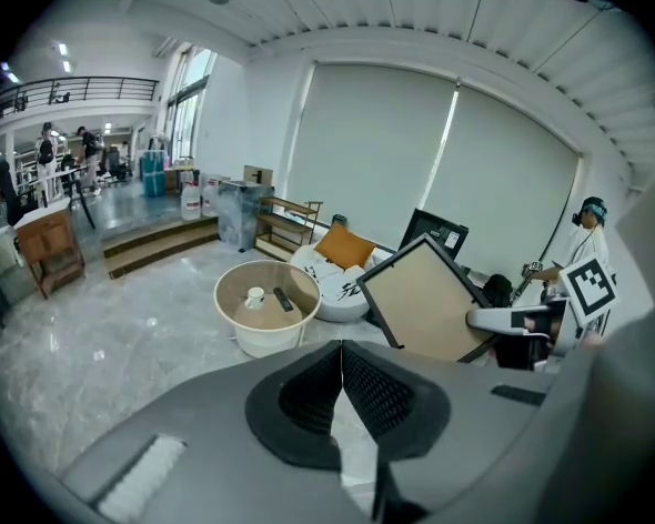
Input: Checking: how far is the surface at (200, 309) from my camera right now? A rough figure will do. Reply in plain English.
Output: Around 116 cm.
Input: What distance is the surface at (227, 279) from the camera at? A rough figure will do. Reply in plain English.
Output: 95 cm, roughly.
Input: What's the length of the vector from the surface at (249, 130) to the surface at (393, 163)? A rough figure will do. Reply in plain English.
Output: approx 205 cm
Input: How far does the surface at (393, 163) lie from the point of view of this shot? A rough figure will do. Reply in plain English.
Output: 159 cm or so.
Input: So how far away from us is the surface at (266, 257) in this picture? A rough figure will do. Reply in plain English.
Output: Roughly 205 cm from the viewpoint.
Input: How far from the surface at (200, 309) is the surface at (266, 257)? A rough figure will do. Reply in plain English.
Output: Somewhere around 103 cm.
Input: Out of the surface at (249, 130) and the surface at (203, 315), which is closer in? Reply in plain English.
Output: Should be the surface at (203, 315).
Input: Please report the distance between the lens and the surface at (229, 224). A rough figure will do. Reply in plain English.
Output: 193 cm.
